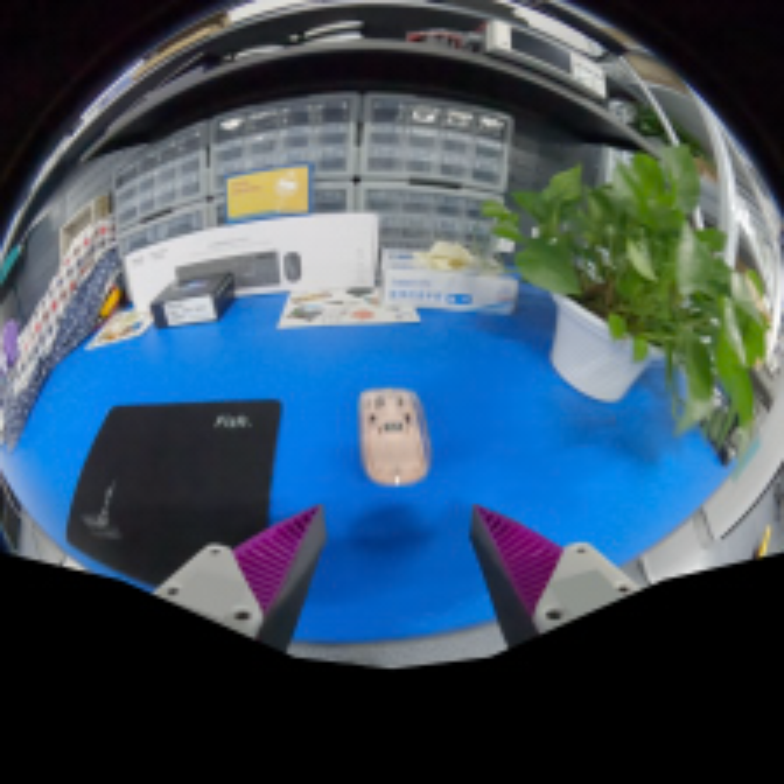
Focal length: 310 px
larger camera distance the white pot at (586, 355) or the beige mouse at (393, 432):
white pot
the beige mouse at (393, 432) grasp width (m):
0.054
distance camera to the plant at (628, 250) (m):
0.175
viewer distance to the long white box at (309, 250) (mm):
472
